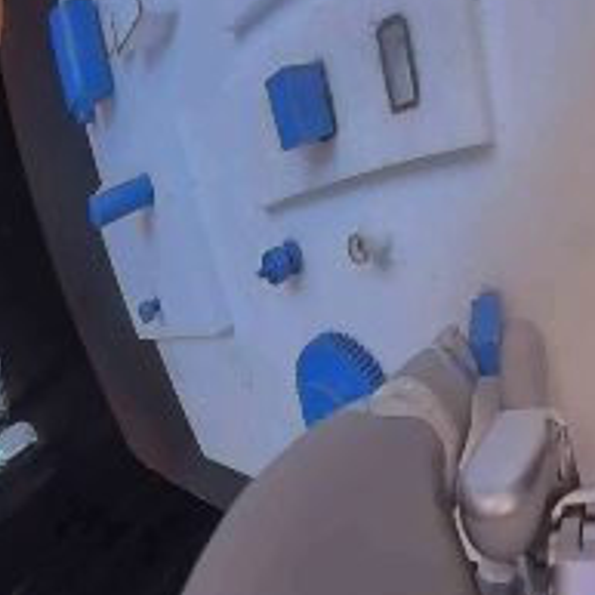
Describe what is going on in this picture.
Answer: A robot gripper is holding a small blue block over a white board. Several other blue parts, including a gear and a cylinder, are set out on the board, and the area beyond its edge is dark.
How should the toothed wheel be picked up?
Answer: Grip it by opposite edges, gently
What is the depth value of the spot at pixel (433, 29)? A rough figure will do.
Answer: 121mm.
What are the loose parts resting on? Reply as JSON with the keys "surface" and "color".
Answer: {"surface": "board", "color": "white"}
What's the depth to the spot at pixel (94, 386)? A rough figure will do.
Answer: 1192mm.
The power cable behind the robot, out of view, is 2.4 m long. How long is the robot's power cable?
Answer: 2.4 m
